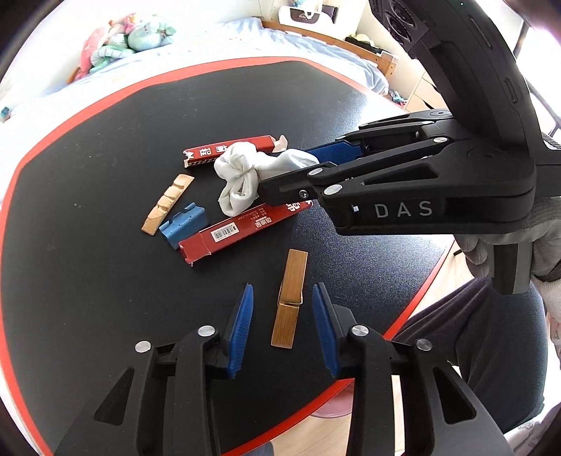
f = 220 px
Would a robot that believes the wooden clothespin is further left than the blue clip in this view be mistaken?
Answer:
Yes.
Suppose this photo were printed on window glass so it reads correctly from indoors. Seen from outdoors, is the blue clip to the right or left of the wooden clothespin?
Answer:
Right.
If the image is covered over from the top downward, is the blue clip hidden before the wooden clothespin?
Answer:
Yes.
